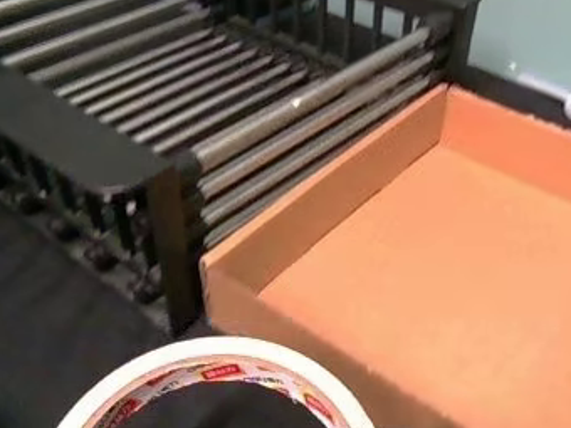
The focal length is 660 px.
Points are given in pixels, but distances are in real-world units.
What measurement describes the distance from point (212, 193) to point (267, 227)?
0.032 meters

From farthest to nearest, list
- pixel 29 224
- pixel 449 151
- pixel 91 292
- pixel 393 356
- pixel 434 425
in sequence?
pixel 449 151 → pixel 29 224 → pixel 91 292 → pixel 393 356 → pixel 434 425

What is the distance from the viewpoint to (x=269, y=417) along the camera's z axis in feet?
0.858

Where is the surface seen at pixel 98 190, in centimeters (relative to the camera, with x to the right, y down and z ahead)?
(-6.4, -0.8, 23.7)

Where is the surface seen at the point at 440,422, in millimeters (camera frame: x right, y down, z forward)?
(53, 71, 219)

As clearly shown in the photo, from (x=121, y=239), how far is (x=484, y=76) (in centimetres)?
31.1

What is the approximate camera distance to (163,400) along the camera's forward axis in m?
0.270

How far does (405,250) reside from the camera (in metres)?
0.336

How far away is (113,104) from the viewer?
43.4 cm

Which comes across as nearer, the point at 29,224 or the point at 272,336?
the point at 272,336

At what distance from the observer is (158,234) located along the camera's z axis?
25.8cm

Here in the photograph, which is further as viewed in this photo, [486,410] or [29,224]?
[29,224]

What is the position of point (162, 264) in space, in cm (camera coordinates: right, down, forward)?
(-4.9, 2.0, 26.8)

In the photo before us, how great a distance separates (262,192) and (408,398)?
0.415ft

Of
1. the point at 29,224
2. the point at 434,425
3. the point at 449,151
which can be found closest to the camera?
the point at 434,425

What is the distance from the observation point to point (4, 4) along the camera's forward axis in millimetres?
393

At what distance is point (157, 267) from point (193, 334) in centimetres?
3.7

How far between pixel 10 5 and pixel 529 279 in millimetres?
323

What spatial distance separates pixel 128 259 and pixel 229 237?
0.051 meters

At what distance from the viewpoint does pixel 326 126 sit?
33.8 centimetres

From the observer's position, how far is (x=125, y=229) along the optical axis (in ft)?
0.979

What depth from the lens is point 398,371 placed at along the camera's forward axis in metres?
0.276

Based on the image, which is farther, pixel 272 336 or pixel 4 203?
pixel 4 203
